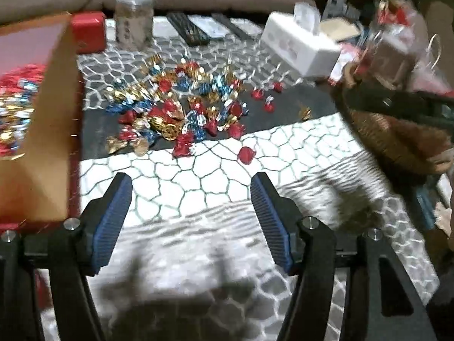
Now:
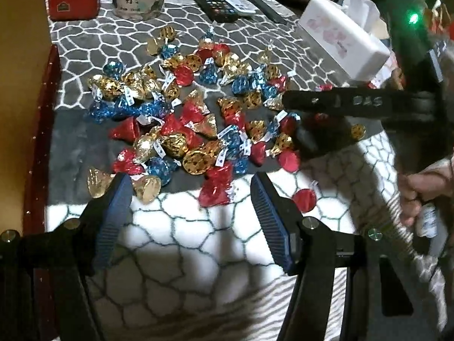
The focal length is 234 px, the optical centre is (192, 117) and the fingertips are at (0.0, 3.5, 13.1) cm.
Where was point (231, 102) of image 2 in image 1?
[194, 98]
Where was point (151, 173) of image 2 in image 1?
[142, 138]
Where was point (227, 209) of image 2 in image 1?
[190, 159]
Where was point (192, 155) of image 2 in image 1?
[167, 127]
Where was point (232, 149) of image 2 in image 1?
[193, 124]
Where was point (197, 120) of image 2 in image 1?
[172, 110]
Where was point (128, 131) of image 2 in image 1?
[129, 117]
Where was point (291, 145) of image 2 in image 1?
[235, 122]
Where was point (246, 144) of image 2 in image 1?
[203, 122]
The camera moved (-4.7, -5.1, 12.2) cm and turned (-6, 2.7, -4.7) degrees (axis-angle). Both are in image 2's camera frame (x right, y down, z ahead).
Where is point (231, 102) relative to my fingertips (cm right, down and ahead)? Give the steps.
Match in image 1: (194, 98)
Lens distortion: small
Without the rotation = (194, 98) rotated by (6, -2.7, 4.7) degrees = (186, 73)
Shift in x = 186 − 231 = -45 px
Pixels from centre = 186 − 192 = -6 px
Depth = (focal length × move right − pixels from centre × move ahead) ÷ shift = (234 × (-4.7) − (-6) × 12.2) ÷ (-45) = (-1099.8 − (-73.2)) ÷ (-45) = -1026.6 ÷ (-45) = 22.8 cm
Right of the camera = (x − centre x) × depth ÷ focal length = (231 − 192) × 22.8 ÷ 234 = 3.8 cm
Down from the camera = (y − centre y) × depth ÷ focal length = (102 − 117) × 22.8 ÷ 234 = -1.5 cm
From the fingertips = (right, down, depth) − fingertips = (3.8, -1.5, 22.8) − (0.0, 3.5, 13.1) = (3.8, -5.0, 9.7) cm
Would the fingertips close on that exact spot? no
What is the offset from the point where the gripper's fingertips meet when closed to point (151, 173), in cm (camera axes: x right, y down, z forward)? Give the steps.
Match in image 1: (142, 138)
Lens distortion: small
Without the rotation = (142, 138) rotated by (6, -2.7, 4.7) degrees = (130, 109)
Shift in y = 109 − 173 = -64 px
Pixels from centre = 109 − 117 = -8 px
Depth = (focal length × move down − pixels from centre × move ahead) ÷ shift = (234 × (-5.1) − (-8) × 12.2) ÷ (-64) = (-1193.4 − (-97.6)) ÷ (-64) = -1095.8 ÷ (-64) = 17.1 cm
Right of the camera ≈ -3.1 cm
Down from the camera ≈ 4.2 cm
From the fingertips = (right, down, depth) − fingertips = (-3.1, 4.2, 17.1) − (0.0, 3.5, 13.1) = (-3.1, 0.7, 4.0) cm
Would the fingertips close on that exact spot? no
